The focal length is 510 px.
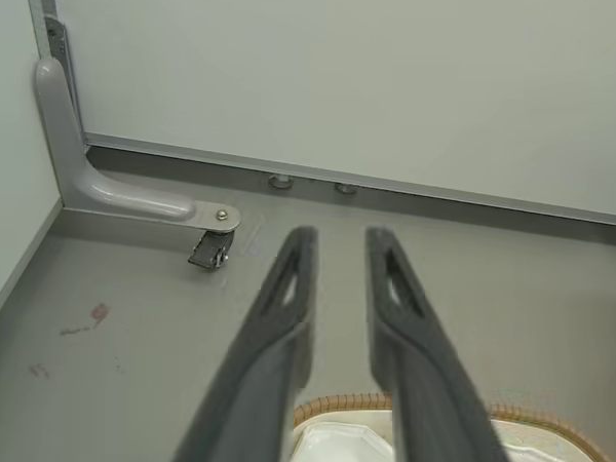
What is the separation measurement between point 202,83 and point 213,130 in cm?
7.1

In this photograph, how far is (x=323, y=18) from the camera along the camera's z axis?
57.1cm

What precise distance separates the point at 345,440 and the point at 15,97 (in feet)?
1.393

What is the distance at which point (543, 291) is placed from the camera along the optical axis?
73.2cm

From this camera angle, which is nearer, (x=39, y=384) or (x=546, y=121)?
(x=39, y=384)

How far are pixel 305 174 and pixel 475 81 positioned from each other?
266mm

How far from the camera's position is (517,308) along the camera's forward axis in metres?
0.700

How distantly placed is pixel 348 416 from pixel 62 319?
1.196 ft

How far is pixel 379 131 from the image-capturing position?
26.68 inches

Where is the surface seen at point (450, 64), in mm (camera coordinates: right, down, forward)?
(178, -209, 606)

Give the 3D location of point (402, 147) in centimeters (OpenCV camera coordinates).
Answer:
(13.5, -11.9, 69.4)

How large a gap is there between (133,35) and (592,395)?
2.361 feet

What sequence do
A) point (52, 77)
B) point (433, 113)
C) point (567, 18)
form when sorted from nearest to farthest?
point (52, 77)
point (567, 18)
point (433, 113)

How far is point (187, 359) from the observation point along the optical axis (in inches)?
22.47

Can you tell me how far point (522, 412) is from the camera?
413 mm

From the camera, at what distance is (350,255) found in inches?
28.45

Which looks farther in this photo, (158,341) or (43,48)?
(158,341)

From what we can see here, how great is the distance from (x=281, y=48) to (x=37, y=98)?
0.274m

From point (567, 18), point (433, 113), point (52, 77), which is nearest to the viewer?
point (52, 77)

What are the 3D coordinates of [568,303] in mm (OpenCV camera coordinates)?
(386, 107, 721)

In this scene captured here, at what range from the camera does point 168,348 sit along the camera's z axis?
578mm

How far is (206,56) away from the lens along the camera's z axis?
608 millimetres

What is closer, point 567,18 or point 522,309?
point 567,18
